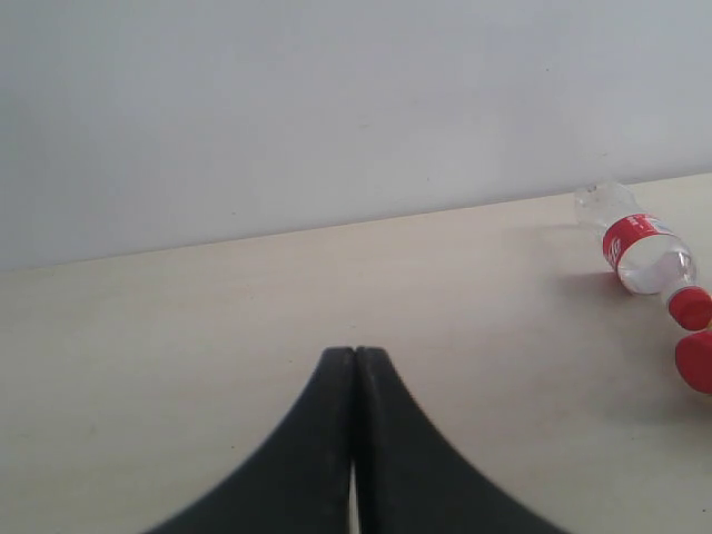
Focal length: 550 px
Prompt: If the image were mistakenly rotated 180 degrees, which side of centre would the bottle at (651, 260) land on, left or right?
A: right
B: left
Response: B

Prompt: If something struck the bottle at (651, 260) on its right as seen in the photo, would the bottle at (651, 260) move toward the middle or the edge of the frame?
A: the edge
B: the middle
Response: B

